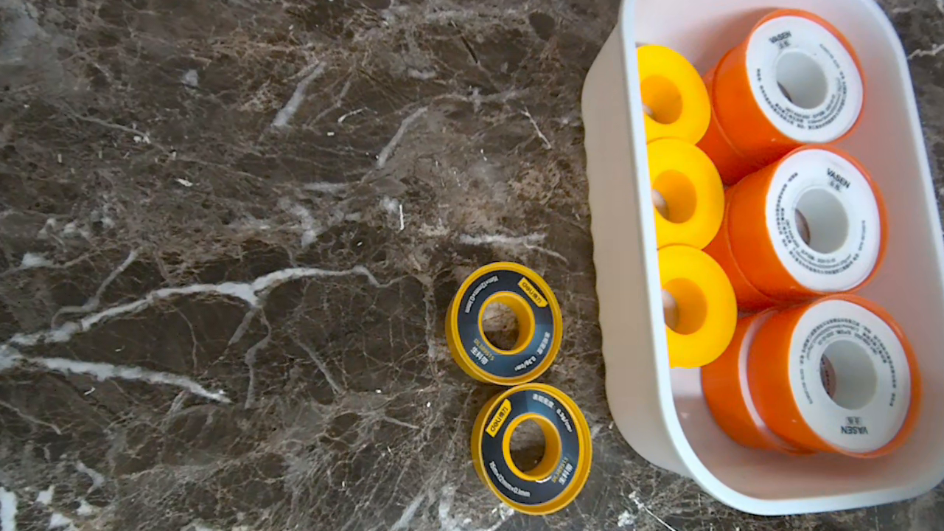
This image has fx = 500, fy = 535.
<question>Does the orange white-faced tape spool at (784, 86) have a width larger than 140 mm? Reply YES or NO.</question>
<answer>NO</answer>
<question>Is it left or right that the orange white-faced tape spool needs to move in order to be horizontally centred in the image?</question>
<answer>left</answer>
